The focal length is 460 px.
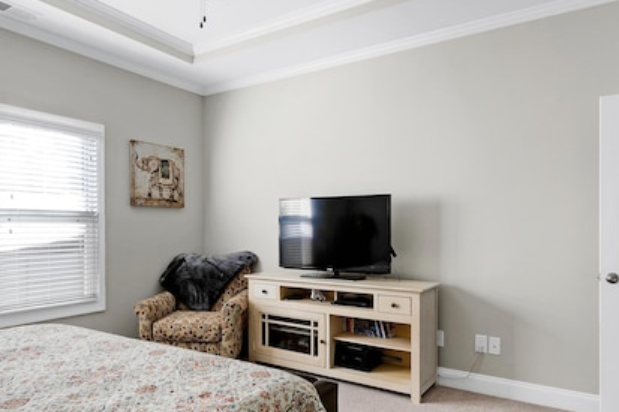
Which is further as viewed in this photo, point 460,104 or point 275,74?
point 275,74

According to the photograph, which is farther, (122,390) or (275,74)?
(275,74)

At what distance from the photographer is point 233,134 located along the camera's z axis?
185 inches

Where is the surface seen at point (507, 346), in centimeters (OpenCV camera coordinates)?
(140, 100, 318)

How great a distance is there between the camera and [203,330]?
370 centimetres

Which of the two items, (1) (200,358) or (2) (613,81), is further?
(2) (613,81)

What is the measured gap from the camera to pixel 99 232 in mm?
3902

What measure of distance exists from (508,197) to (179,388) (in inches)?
102

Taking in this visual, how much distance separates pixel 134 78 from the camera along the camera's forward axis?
4.26 meters

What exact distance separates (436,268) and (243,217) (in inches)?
79.0

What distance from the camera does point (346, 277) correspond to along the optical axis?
3.69 m

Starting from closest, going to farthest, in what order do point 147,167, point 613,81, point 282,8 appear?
1. point 613,81
2. point 282,8
3. point 147,167

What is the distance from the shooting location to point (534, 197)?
10.3 ft

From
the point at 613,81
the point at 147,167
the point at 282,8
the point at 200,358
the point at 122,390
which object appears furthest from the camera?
the point at 147,167

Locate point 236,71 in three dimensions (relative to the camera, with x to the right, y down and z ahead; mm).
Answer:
(-697, -1273, 4427)

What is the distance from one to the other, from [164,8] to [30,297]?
237 cm

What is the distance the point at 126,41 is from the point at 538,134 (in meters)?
3.18

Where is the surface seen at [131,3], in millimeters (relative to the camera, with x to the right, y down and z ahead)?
(-1288, -1455, 3397)

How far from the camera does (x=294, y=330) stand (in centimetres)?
369

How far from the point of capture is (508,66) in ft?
10.7

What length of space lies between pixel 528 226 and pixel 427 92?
4.15 ft

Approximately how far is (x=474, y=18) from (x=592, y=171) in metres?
1.34

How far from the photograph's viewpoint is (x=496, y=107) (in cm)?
331
